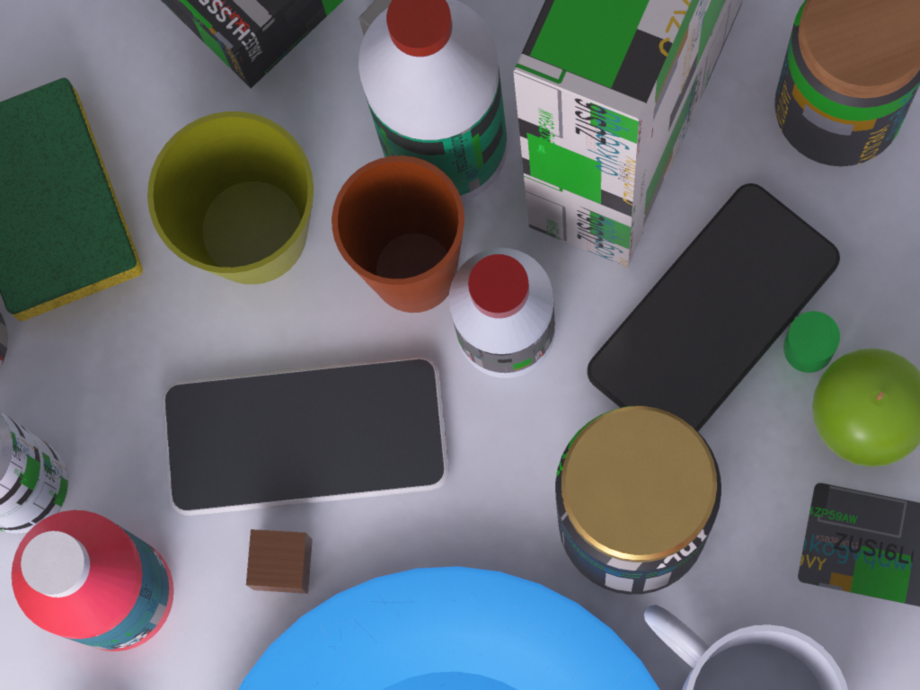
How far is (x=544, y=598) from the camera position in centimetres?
122.2

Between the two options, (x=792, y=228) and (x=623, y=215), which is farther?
(x=792, y=228)

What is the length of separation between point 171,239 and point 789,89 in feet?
1.078

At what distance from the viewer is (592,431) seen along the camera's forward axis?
1110 mm

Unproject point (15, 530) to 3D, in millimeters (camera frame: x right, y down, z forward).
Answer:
(-236, 98, 1249)

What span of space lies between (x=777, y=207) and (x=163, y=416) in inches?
13.78

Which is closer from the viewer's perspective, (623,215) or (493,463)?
(623,215)

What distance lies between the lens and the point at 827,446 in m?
1.225

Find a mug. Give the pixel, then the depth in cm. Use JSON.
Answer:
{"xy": [748, 657], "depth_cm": 122.8}

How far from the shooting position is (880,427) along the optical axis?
1.198m

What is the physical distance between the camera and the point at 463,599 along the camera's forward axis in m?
1.229

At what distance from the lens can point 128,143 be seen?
130.6 cm

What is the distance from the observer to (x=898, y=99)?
1170mm

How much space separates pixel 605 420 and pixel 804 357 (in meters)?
0.165

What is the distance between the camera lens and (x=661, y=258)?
4.188ft

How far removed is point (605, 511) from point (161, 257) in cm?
32.5

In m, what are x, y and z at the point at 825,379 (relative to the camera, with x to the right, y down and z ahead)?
(0.189, 0.018, 1.218)

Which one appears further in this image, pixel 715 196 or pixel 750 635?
pixel 715 196
